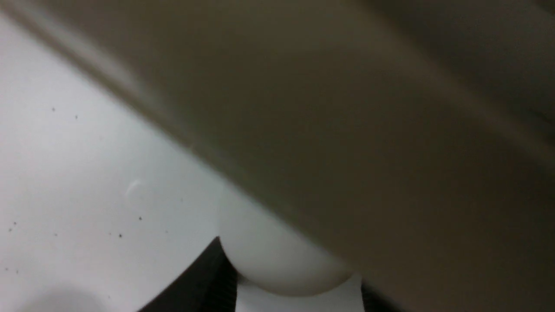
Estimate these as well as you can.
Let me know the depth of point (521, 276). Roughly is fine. 119mm.
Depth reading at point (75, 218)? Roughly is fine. 124mm.
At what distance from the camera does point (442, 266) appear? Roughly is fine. 119mm.
